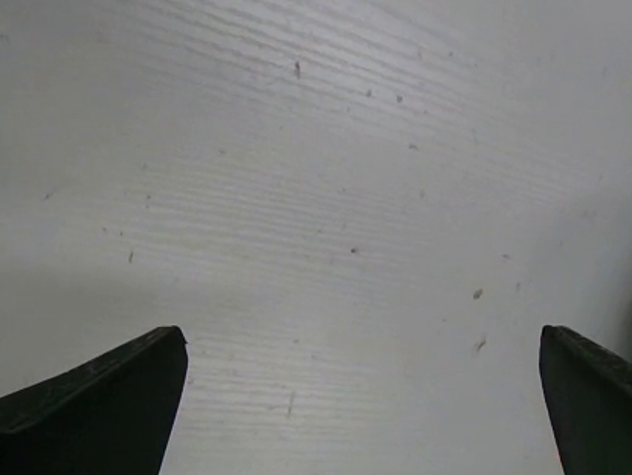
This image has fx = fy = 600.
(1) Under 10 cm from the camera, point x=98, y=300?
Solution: No
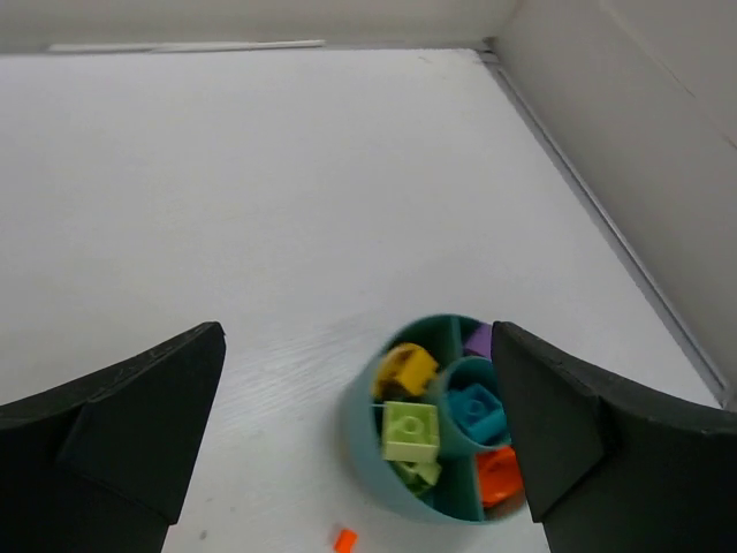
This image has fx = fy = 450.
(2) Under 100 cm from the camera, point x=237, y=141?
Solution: Yes
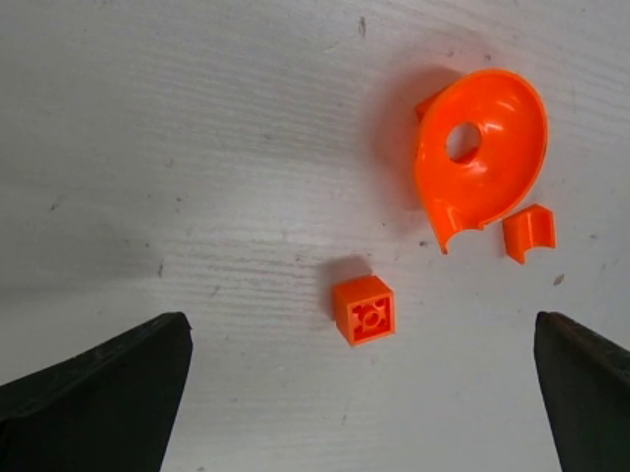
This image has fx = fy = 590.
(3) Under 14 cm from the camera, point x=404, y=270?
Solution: No
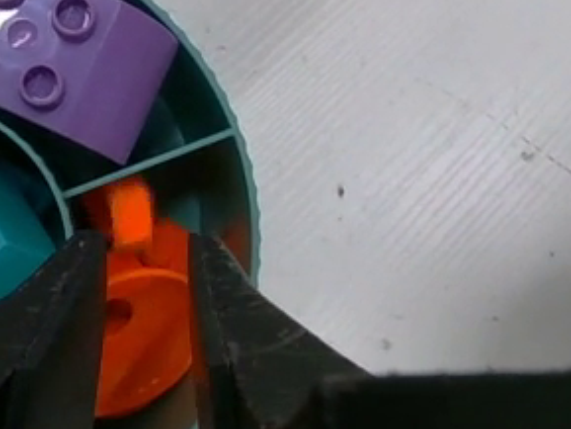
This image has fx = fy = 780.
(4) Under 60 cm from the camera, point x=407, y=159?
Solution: Yes
